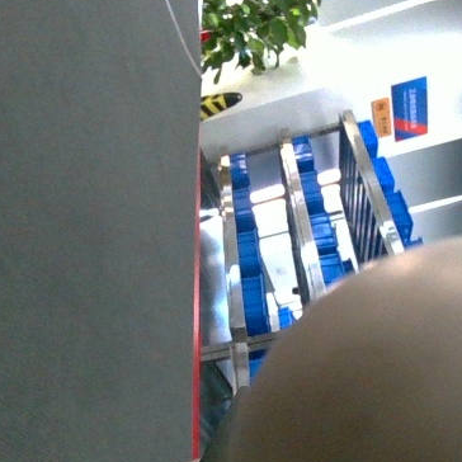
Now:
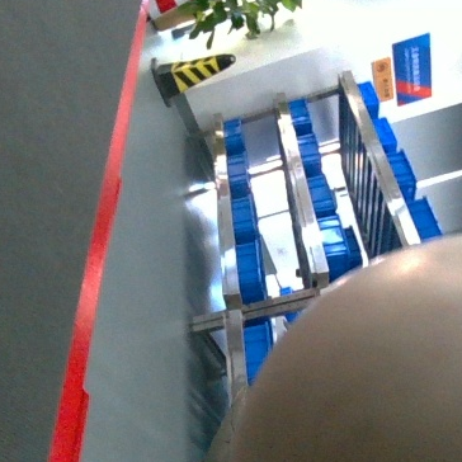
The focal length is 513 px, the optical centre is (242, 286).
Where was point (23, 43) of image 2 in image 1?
[154, 269]
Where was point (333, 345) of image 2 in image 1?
on the gripper
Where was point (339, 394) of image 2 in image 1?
on the gripper
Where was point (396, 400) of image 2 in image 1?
on the gripper
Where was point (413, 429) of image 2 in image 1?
on the gripper
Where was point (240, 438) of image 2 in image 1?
on the gripper
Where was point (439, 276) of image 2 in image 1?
on the gripper
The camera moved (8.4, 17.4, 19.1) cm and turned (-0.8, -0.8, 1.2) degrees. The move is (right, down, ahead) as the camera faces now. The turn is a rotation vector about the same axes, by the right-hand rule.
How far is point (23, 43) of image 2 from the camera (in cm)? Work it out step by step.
In image 1: (154, 269)
Lens distortion: small
Corrected for the turn = (154, 269) rotated by (0.8, 0.8, -1.2) degrees = (161, 264)
Disparity in y = 264 − 43 = 221 px
Pixels from centre = 264 − 286 = -22 px
Depth = (focal length × move down − pixels from centre × move ahead) ÷ disparity = (513 × 17.4 − (-22) × 19.1) ÷ 221 = (8926.2 − (-420.2)) ÷ 221 = 9346.4 ÷ 221 = 42.3 cm
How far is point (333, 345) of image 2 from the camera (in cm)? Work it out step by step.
In image 1: it moves with the camera, so can't triangulate
Depth by eye ≈ 7.2 cm
